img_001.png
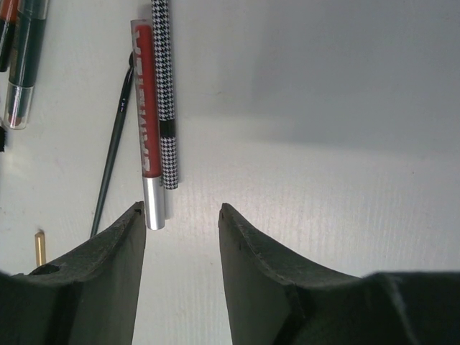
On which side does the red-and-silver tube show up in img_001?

left

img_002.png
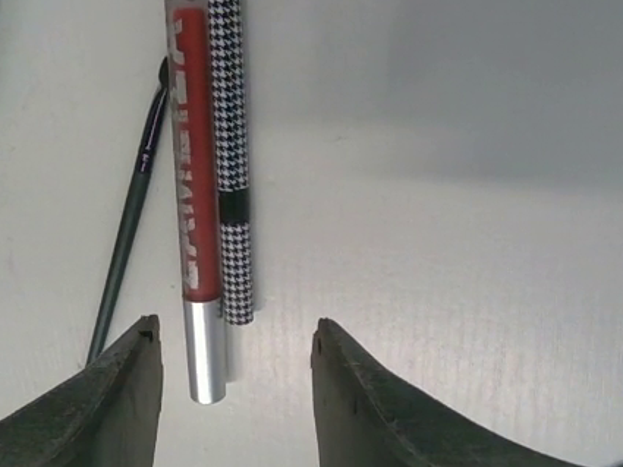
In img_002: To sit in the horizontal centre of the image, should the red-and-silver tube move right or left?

right

